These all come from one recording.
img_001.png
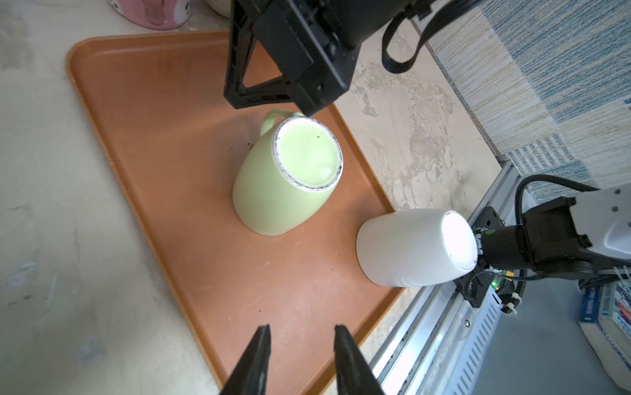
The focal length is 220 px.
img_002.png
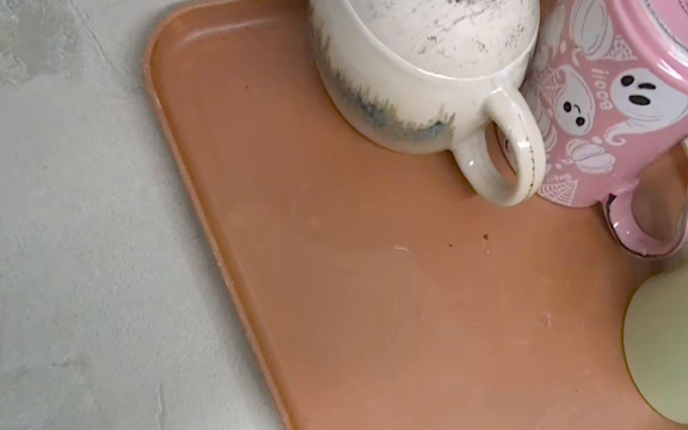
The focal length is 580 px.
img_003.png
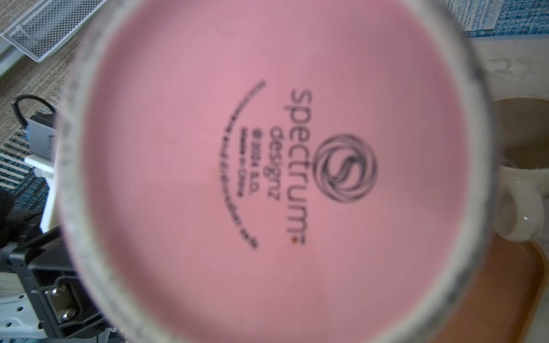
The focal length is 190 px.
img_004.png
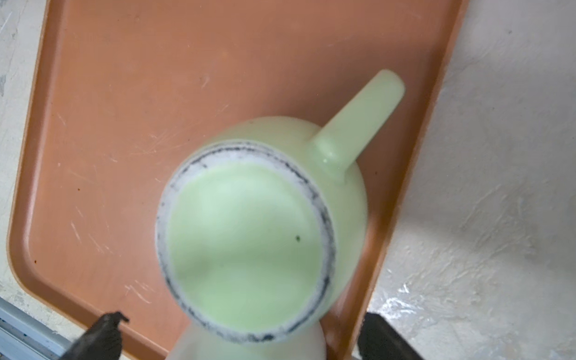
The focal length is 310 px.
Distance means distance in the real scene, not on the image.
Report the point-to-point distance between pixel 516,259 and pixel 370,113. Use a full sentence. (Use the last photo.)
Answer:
The vector from pixel 516,259 to pixel 370,113 has a length of 119mm.
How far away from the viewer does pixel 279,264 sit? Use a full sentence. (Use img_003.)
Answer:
The depth at pixel 279,264 is 49mm.
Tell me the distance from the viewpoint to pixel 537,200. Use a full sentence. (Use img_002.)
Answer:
The distance between the lens and pixel 537,200 is 306mm.
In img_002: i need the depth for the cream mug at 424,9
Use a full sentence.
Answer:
The distance from the camera to the cream mug at 424,9 comes out to 230mm.
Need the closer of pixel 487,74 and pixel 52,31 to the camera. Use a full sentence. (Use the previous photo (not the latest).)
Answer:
Looking at pixel 487,74 and pixel 52,31, the camera sits closer to pixel 487,74.
